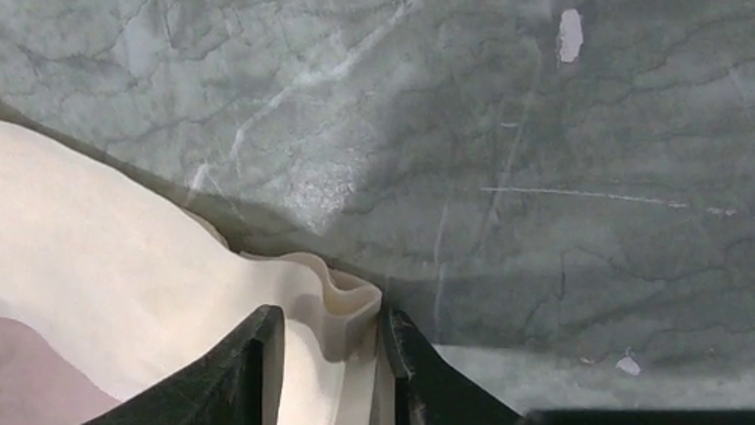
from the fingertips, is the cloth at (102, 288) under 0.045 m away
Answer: Nope.
